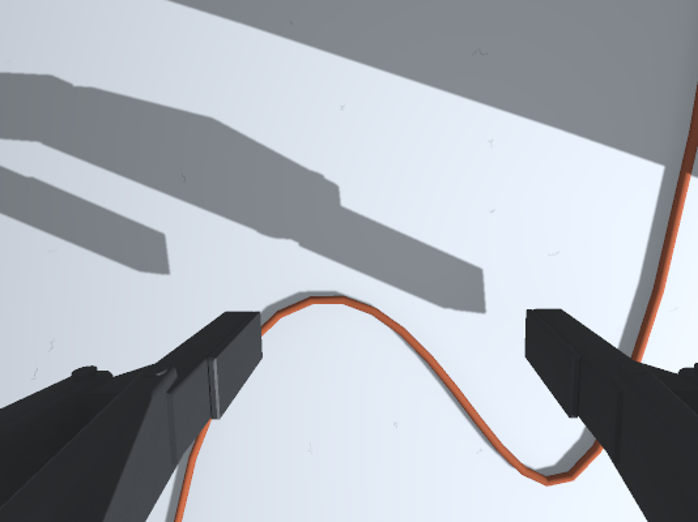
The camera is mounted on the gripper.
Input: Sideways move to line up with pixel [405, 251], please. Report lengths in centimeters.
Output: 0.5 right
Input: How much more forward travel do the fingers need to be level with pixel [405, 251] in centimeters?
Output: 2.4
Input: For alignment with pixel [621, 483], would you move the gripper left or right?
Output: right
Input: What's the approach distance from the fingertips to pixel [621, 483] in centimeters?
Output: 0.7
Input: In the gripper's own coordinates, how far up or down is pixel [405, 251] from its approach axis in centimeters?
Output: 2.3 up
